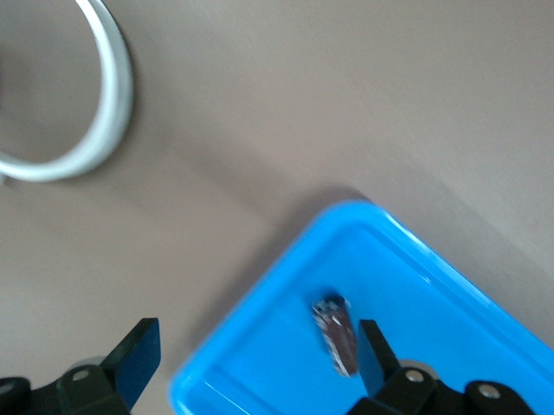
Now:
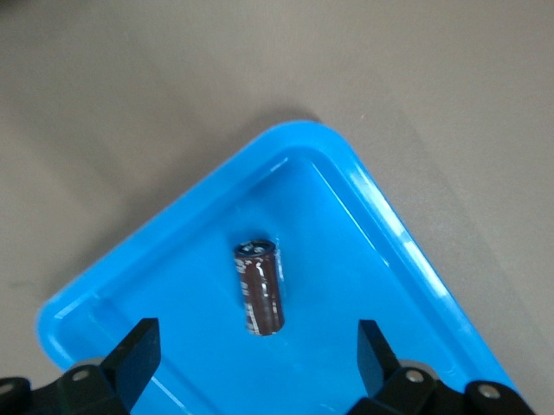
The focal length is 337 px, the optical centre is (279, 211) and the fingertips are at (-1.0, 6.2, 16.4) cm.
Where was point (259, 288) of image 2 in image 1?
[338, 336]
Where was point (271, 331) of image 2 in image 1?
[356, 371]
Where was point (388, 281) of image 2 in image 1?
[443, 305]
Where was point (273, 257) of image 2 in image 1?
[344, 309]
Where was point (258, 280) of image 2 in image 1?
[336, 330]
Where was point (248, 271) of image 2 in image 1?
[327, 324]
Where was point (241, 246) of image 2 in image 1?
[317, 305]
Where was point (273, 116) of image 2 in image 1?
[320, 196]
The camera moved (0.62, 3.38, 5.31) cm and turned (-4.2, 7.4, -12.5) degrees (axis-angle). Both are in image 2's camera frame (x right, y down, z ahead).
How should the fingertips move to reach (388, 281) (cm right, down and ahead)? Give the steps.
Match in image 1: (443, 305)
Lens distortion: small, but the shift is too small to rely on once the turn is undone
Depth ≈ 24.7 cm
Right of the camera = (x - centre x) × depth / focal length = (388 - 279) × 24.7 / 337 = 8.0 cm
Down from the camera = (y - centre y) × depth / focal length = (281 - 211) × 24.7 / 337 = 5.1 cm
From the fingertips = (right, down, depth) - fingertips = (8.0, 5.1, 24.7) - (-1.0, 6.2, 16.4) = (9.0, -1.1, 8.3) cm
If I closed now, would that point be between the fingertips? no
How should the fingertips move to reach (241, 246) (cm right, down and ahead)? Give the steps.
Match in image 1: (317, 305)
Lens distortion: small
Without the rotation = (317, 305) rotated by (4.2, -7.4, 12.5) degrees = (255, 280)
Disparity in y = 280 - 246 = 34 px
Pixels from centre = 280 - 211 = 69 px
Depth = (focal length × move down - pixels from centre × move ahead) / disparity = (337 × 3.38 - 69 × 5.31) / 34 = (1139.06 - 366.39) / 34 = 772.67 / 34 = 22.7 cm
Right of the camera = (x - centre x) × depth / focal length = (241 - 279) × 22.7 / 337 = -2.6 cm
Down from the camera = (y - centre y) × depth / focal length = (246 - 211) × 22.7 / 337 = 2.4 cm
From the fingertips = (right, down, depth) - fingertips = (-2.6, 2.4, 22.7) - (-1.0, 6.2, 16.4) = (-1.6, -3.8, 6.3) cm
If I closed now, would that point be between the fingertips? no
